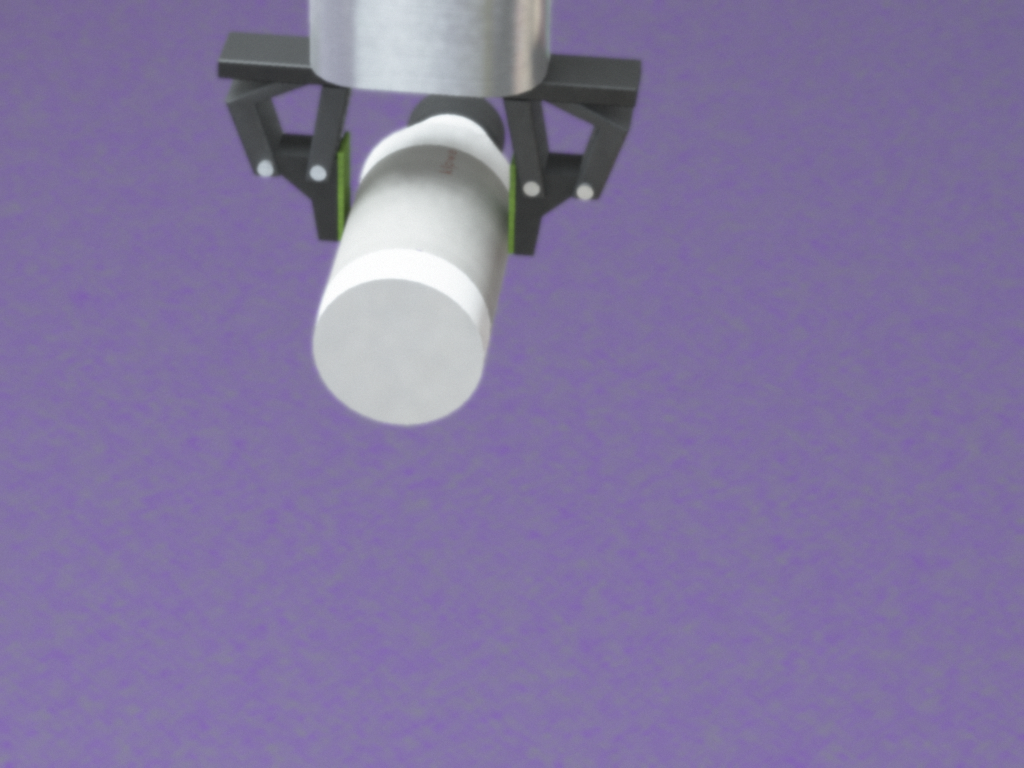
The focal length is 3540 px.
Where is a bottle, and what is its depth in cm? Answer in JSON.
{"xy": [419, 266], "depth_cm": 95.5}
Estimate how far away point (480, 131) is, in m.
1.038
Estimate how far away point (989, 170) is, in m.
3.174
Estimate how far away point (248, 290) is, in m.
3.001
